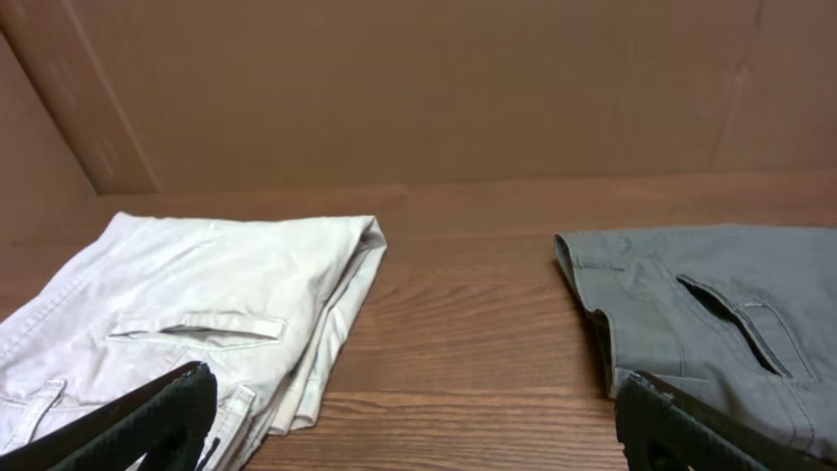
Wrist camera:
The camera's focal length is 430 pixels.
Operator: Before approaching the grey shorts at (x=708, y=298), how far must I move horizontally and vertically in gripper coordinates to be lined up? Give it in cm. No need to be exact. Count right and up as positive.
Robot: [+22, -11]
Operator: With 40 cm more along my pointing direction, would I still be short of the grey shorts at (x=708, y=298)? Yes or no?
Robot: No
